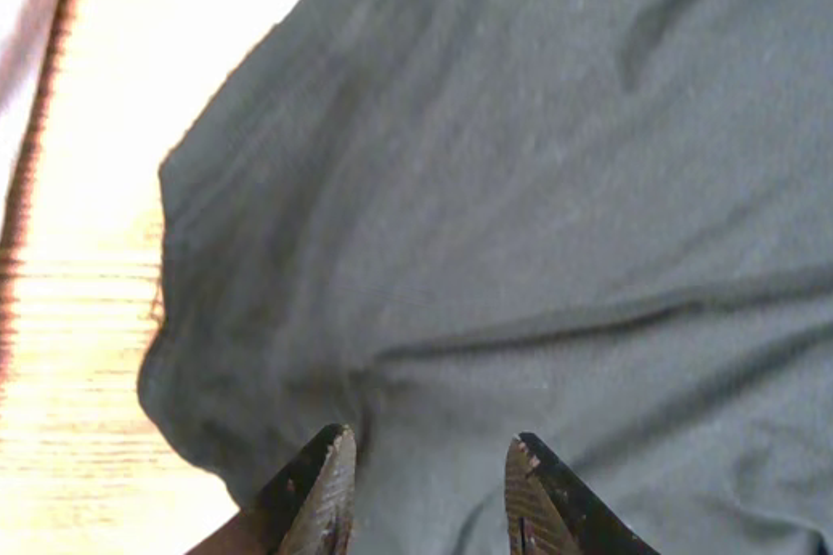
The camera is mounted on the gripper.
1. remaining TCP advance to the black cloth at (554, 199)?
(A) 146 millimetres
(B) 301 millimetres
A
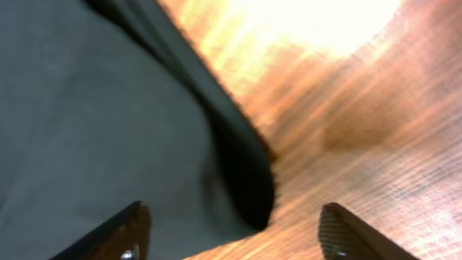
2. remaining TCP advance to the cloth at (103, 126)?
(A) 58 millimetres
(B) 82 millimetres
B
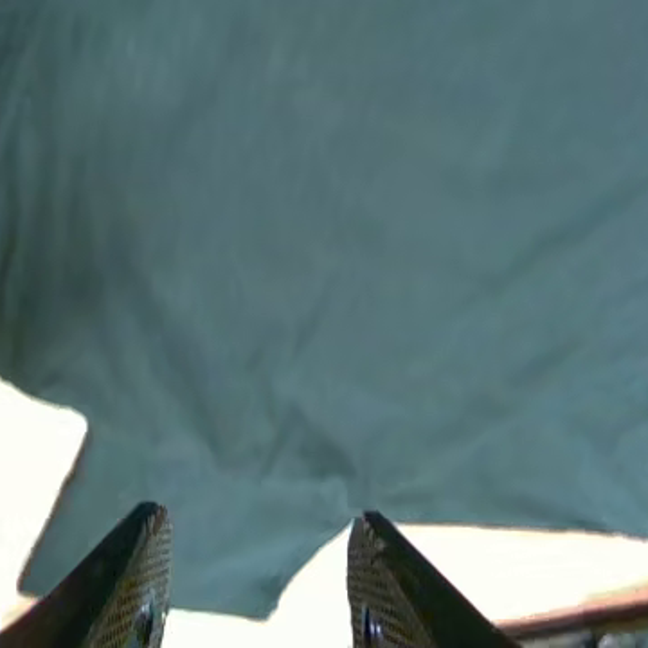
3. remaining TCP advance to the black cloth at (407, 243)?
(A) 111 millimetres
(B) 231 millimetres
B
